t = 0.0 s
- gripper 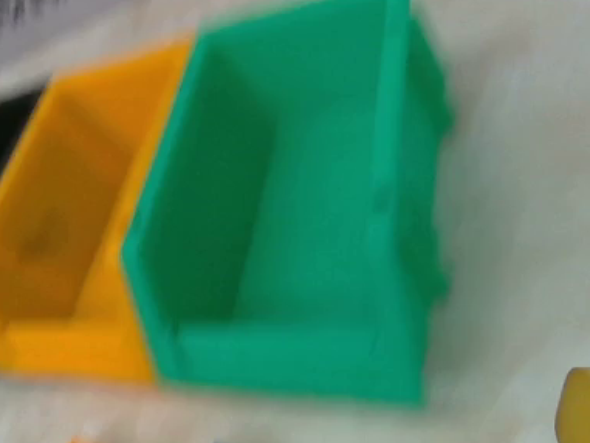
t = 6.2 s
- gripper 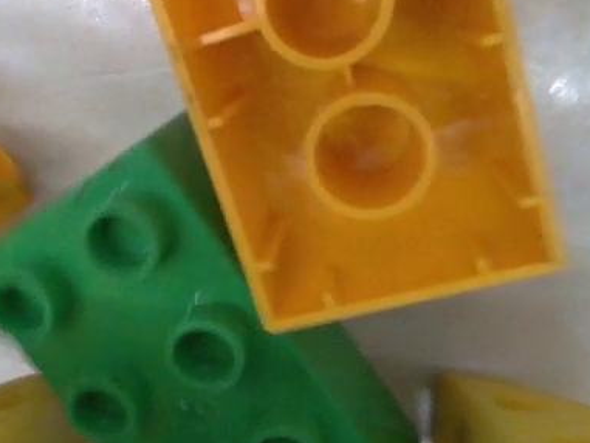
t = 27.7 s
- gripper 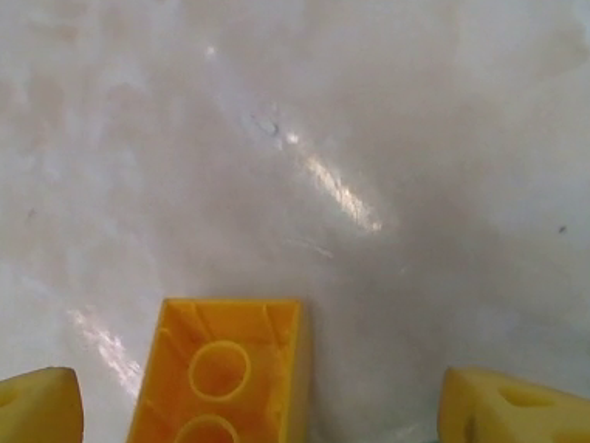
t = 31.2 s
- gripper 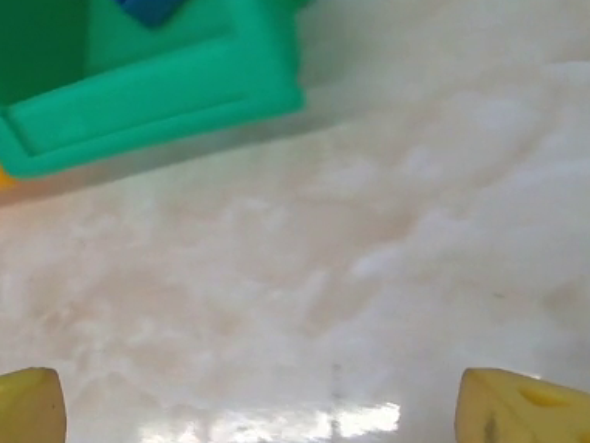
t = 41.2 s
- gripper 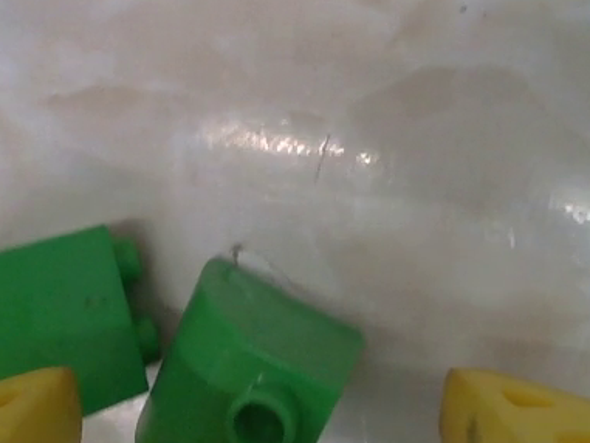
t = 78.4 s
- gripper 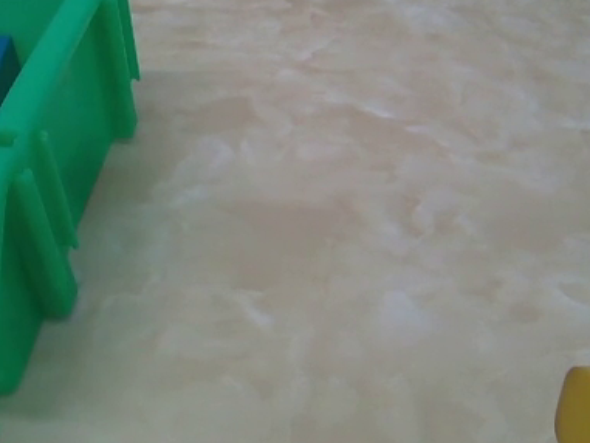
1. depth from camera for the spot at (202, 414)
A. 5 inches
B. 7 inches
B
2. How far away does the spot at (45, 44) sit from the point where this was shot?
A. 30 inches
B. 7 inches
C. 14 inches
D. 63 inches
B
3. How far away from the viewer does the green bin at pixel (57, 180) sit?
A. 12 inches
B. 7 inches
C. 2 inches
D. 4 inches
B
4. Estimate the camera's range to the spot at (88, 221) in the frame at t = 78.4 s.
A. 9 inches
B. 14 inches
A
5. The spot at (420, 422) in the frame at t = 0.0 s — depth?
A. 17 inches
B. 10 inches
B
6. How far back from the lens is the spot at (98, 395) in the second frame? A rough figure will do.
3 inches
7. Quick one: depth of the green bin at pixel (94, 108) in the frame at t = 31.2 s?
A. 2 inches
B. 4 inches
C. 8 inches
C
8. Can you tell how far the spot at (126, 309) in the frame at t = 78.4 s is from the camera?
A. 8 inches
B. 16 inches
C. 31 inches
A
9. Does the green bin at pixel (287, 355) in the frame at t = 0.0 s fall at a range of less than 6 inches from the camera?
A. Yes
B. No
B
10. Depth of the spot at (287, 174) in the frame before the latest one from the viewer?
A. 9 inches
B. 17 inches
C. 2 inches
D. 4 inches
D
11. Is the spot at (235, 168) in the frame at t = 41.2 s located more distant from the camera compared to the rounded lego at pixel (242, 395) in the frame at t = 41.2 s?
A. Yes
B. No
A
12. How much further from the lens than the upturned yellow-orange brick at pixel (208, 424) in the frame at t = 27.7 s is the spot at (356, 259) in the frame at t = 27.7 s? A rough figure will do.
1 inch
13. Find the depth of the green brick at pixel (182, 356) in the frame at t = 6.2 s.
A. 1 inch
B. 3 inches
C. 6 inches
B
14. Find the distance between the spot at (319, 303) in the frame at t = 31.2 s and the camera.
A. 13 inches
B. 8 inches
B
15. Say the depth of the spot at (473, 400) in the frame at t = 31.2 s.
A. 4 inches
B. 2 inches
A
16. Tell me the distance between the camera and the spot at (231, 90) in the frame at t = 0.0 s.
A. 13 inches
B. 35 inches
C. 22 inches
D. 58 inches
A
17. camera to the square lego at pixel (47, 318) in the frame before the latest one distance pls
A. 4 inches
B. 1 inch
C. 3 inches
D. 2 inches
A
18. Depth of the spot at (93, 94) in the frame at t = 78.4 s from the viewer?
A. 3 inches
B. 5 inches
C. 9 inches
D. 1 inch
C
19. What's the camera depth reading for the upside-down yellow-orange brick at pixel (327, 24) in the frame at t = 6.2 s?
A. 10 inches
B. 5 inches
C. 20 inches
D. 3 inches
D
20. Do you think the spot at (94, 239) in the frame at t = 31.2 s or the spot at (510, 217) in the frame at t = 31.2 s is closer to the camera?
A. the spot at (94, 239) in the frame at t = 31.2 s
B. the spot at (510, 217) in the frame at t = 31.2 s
B
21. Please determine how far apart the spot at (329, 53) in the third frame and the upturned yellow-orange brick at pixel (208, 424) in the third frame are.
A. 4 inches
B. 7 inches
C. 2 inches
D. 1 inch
A
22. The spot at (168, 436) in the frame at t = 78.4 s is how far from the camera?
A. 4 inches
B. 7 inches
B
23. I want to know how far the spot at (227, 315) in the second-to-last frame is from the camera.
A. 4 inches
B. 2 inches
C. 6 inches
A
